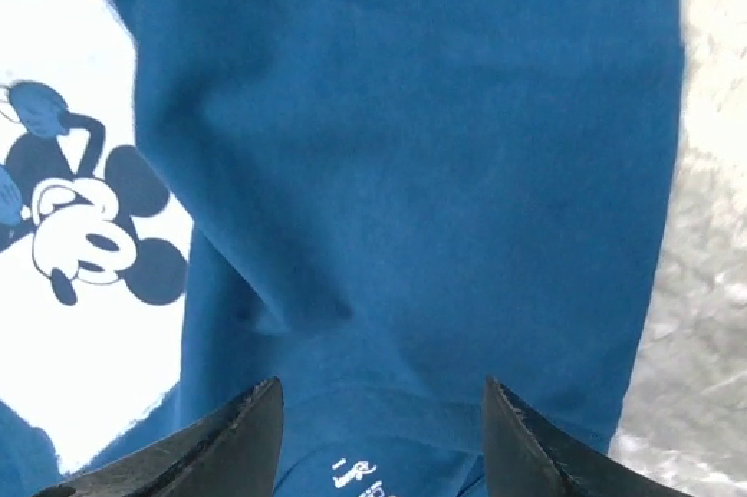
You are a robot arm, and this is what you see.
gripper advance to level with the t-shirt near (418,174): 7.1 cm.
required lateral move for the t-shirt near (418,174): Right.
